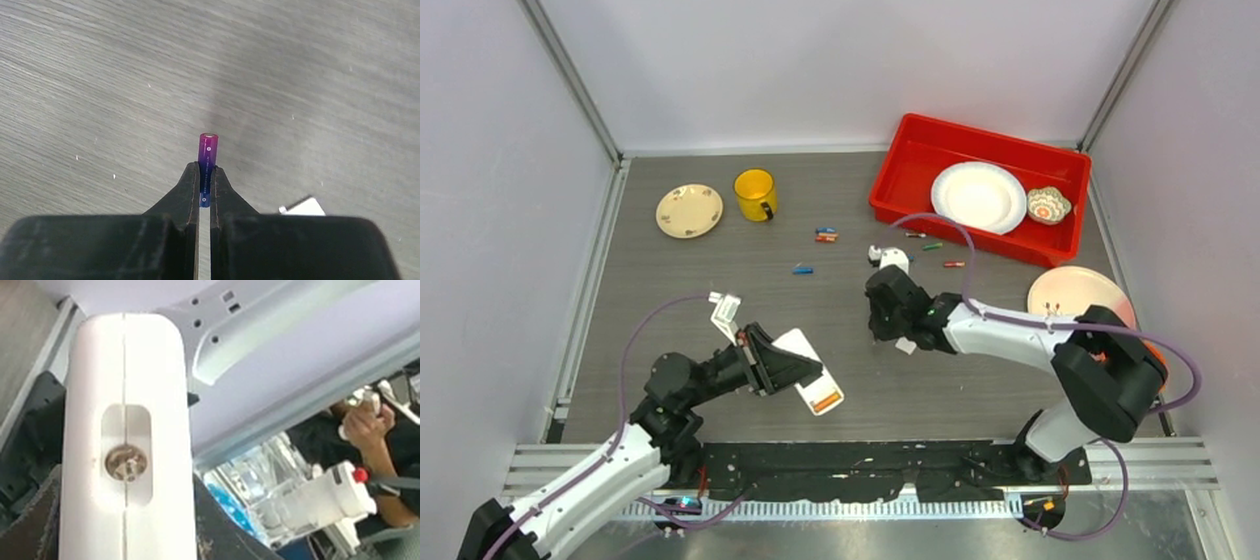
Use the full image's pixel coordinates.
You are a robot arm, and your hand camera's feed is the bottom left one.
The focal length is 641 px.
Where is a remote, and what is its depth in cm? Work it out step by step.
Pixel: (127, 481)
Edge pixels: (61, 508), (192, 508)
Size in pixels = 192 - 61 = 131 px
Actual size: about 1.6 cm
Depth = focal length * actual size / size in pixels = 641 * 1.6 / 131 = 7.8 cm
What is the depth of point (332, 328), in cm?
81.3
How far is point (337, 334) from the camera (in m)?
0.818
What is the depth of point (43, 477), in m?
0.510
